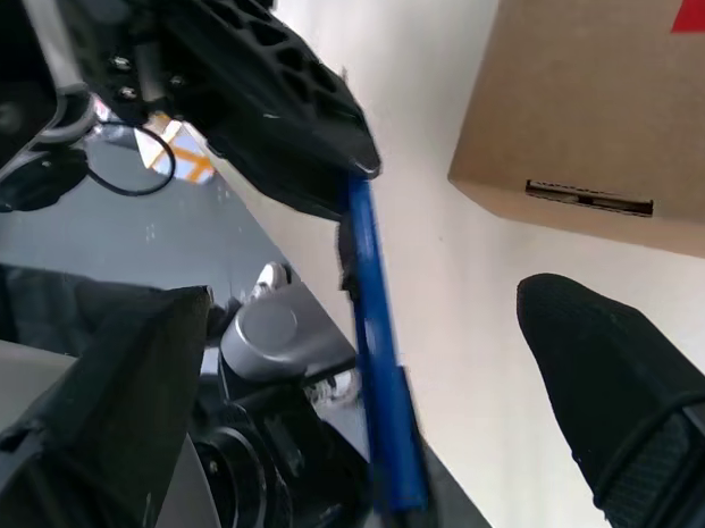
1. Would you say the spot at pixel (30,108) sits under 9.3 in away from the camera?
Yep.
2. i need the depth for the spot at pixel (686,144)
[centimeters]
11.9 cm.
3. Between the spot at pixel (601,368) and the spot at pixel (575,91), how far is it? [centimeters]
10.1 cm.
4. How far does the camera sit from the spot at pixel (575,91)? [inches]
5.4 in.
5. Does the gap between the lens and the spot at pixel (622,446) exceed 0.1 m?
Nope.
